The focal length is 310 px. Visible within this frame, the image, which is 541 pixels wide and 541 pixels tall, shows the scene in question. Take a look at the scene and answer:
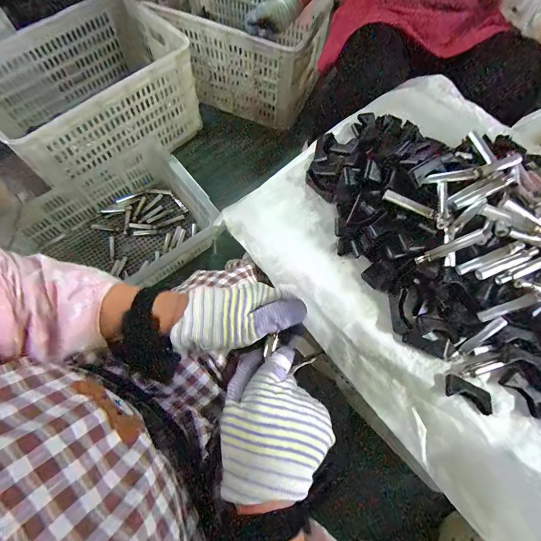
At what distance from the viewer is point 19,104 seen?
92.7cm

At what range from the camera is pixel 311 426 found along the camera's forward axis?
25.0 cm

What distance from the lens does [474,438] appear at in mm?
392

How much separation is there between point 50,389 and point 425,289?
0.430 m

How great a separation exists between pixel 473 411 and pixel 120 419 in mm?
412

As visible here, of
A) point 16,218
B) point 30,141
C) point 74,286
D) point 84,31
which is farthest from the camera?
point 84,31

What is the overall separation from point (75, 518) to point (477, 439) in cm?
43.3

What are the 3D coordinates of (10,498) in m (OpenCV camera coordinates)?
(-0.152, 0.133, 0.182)

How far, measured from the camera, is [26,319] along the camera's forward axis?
0.285 metres

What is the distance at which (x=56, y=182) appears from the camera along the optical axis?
83.4cm

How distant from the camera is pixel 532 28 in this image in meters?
0.654

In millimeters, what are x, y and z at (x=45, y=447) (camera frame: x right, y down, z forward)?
(-147, 115, 203)

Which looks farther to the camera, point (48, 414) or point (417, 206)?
point (417, 206)

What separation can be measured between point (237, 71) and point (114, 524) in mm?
1148

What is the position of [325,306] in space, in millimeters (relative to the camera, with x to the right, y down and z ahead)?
(80, 52, 448)

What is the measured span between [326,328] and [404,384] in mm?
123

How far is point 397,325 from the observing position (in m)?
0.434

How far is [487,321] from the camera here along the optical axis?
40.4 cm

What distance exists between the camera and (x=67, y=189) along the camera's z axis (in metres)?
0.858

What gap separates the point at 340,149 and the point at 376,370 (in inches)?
14.08

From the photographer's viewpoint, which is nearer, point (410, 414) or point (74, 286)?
point (74, 286)

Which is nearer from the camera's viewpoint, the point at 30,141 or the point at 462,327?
the point at 462,327

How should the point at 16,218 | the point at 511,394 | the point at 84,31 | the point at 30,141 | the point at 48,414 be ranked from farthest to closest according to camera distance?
the point at 84,31 > the point at 16,218 > the point at 30,141 > the point at 511,394 > the point at 48,414
